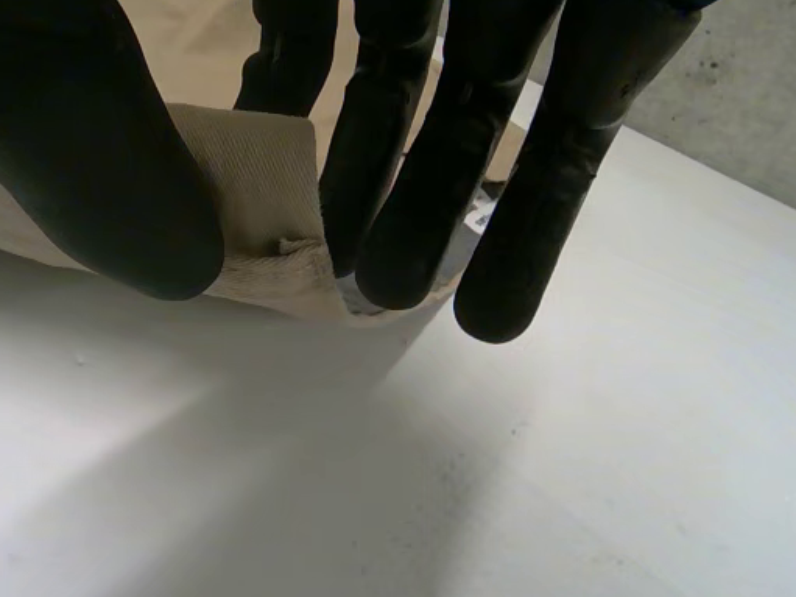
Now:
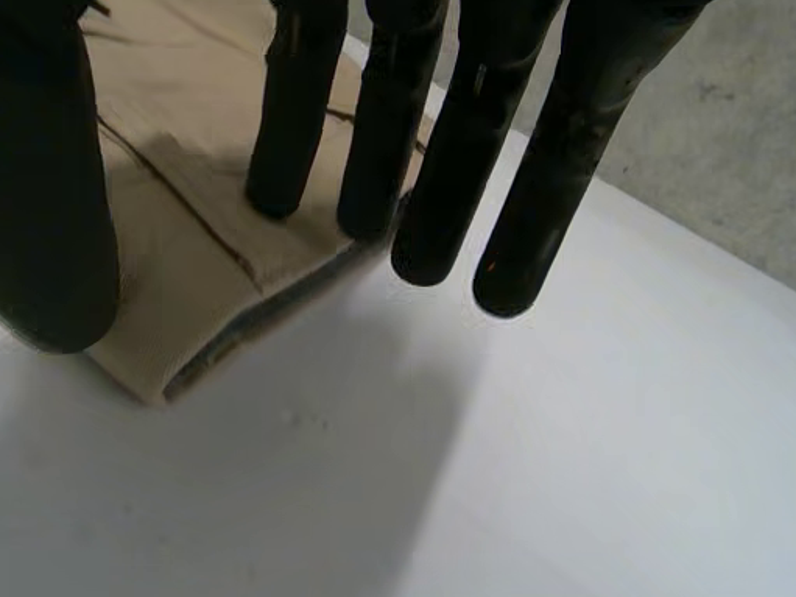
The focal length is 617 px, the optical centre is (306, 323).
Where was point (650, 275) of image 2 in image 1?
out of view
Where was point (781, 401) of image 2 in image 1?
out of view
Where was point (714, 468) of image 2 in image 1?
out of view
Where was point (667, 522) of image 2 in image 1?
out of view
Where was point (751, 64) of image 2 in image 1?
out of view
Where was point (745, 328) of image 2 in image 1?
out of view
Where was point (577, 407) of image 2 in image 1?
out of view
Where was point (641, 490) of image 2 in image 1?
out of view
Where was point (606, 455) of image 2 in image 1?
out of view
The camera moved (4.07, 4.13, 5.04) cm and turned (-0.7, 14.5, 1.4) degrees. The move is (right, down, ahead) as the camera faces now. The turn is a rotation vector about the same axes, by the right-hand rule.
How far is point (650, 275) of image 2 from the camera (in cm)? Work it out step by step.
In image 1: out of view, so can't triangulate
Depth by eye ≈ 39.9 cm
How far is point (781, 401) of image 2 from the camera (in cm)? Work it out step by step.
In image 1: out of view, so can't triangulate
Depth by eye ≈ 31.1 cm
